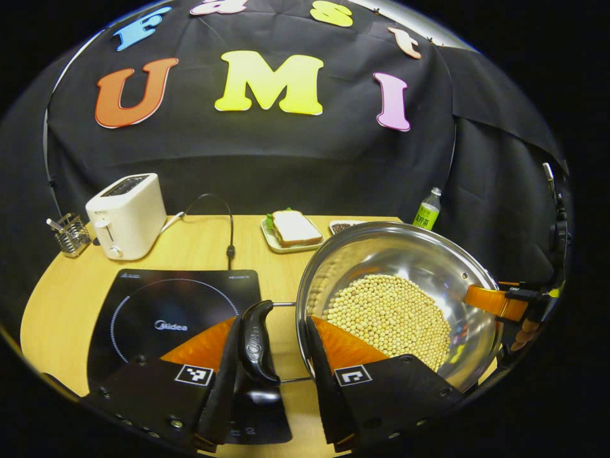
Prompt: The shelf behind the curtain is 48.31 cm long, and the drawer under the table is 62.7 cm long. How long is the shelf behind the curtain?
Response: 48.31 cm

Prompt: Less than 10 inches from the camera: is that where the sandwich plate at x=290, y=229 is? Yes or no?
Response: No.

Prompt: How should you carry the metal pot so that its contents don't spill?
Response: by its handle, kept level

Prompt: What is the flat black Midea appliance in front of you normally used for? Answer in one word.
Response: cooking

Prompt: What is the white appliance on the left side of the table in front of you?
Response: a toaster

